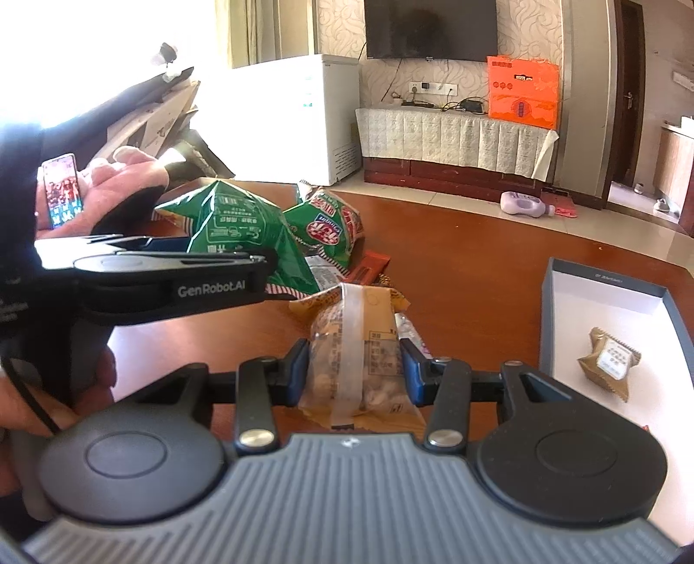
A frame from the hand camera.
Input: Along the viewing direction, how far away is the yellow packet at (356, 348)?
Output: Maybe 0.12 m.
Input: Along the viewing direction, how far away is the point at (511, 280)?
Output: Maybe 0.36 m.
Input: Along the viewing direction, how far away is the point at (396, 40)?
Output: Maybe 1.85 m.
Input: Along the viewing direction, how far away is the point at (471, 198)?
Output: Maybe 1.89 m.
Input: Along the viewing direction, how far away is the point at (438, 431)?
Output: Maybe 0.06 m.
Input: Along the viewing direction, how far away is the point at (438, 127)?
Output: Maybe 1.74 m.
